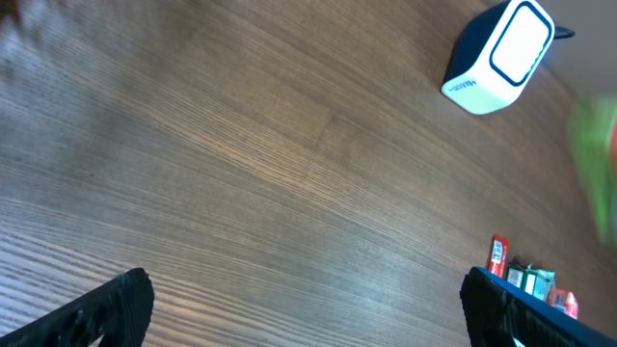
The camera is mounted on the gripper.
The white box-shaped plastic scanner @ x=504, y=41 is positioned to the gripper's right.
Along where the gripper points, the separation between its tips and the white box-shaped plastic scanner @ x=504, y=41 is 0.333 m.
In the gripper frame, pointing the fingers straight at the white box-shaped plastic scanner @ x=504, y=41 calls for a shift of 0.234 m to the right and 0.052 m up.
